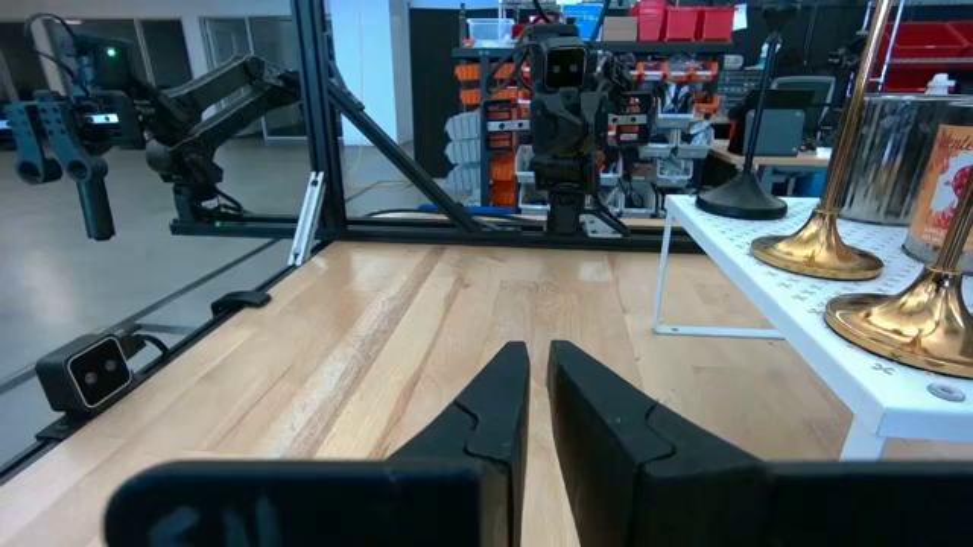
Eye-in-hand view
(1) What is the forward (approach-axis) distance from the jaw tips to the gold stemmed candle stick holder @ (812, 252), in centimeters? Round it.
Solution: Roughly 16 cm.
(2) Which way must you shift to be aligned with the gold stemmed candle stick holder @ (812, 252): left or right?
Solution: Right.
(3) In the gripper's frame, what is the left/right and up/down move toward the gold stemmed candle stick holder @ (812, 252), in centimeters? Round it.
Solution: Right by 17 cm / down by 3 cm.
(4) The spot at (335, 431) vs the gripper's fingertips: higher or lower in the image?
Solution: Lower.
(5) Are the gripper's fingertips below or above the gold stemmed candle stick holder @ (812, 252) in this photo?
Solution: Below.
